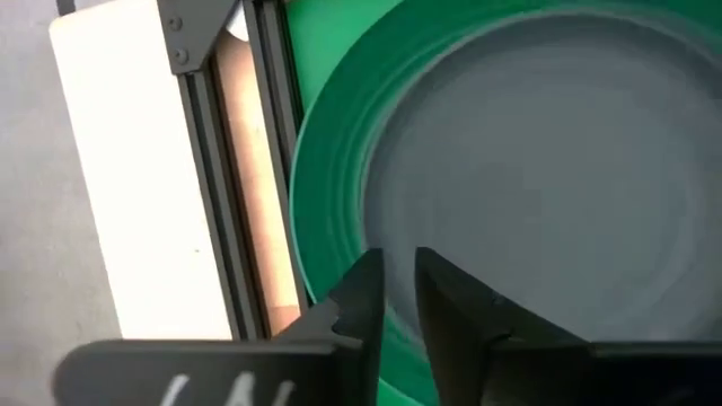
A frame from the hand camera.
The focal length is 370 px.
To line up with the dark green plate at pixel (424, 26), the gripper must shift right.
To be level with the dark green plate at pixel (424, 26), the gripper must still advance 4.5 inches.
